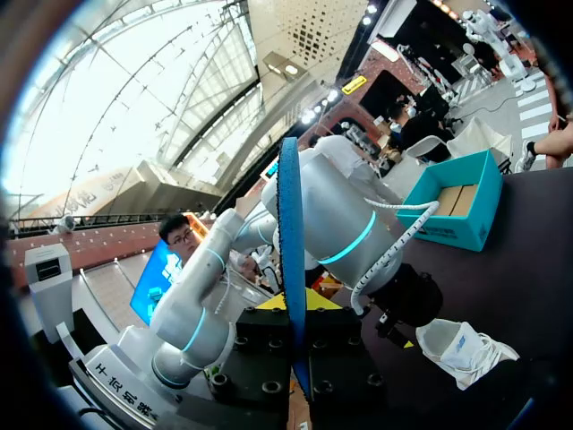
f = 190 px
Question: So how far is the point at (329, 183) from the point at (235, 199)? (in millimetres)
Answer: Roughly 7730 mm in a straight line.

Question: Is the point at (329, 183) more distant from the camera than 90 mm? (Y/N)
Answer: Y

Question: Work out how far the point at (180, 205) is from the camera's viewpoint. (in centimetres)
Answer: 557.5 cm from the camera.

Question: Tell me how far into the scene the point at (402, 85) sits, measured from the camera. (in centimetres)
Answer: Its depth is about 414.9 cm.

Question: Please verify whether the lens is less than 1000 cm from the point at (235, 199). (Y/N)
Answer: Y

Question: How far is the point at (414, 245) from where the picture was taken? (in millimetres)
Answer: The point at (414, 245) sits about 661 mm away.

